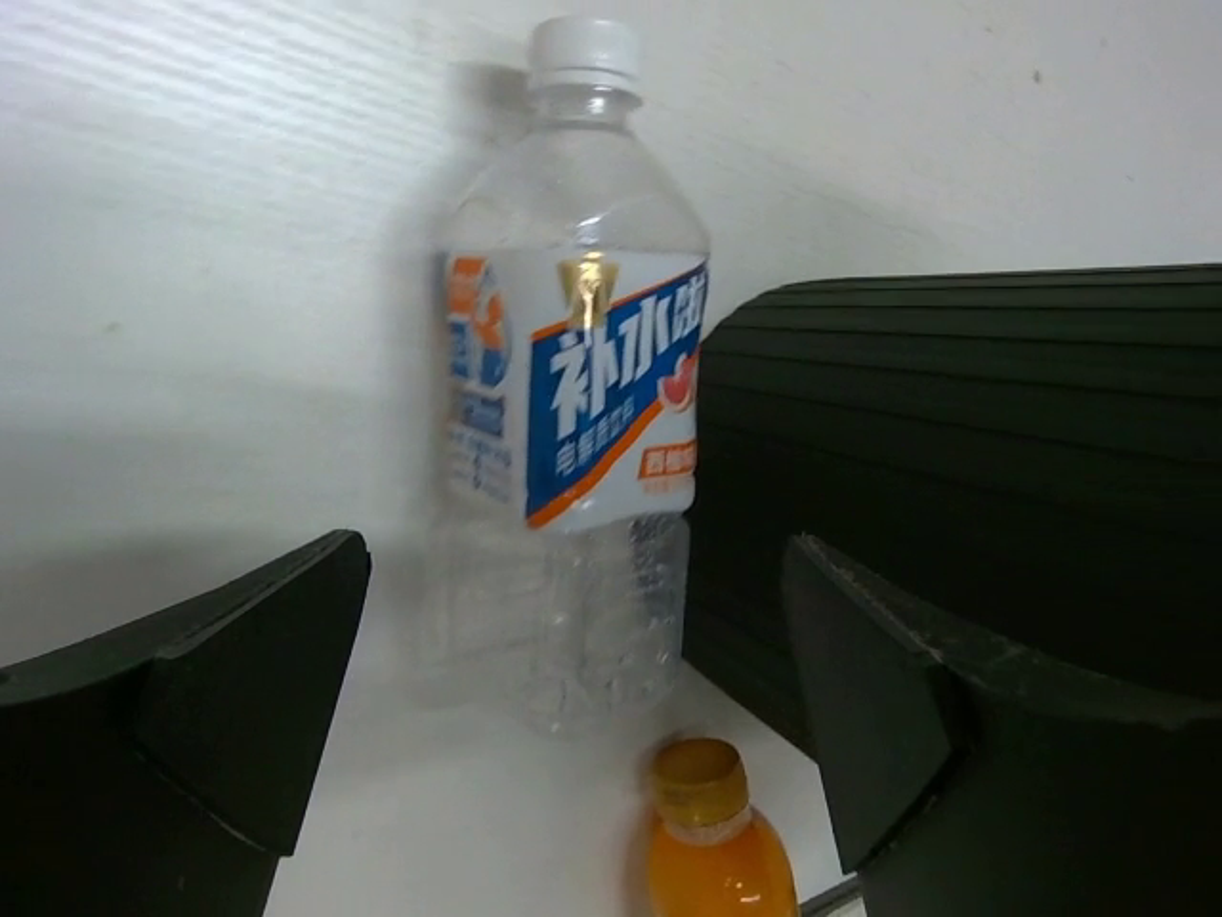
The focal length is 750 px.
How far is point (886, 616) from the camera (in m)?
0.099
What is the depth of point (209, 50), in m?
0.176
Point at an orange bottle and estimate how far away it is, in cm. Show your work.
Pixel: (718, 864)
Endpoints: (655, 828), (772, 828)
Span in the image = 772 - 655 = 117 px
Actual span ≈ 5.0 cm
Distance from the camera = focal length × actual span / span in the image = 750 × 5.0 / 117 = 32.1 cm
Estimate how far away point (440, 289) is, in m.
0.223
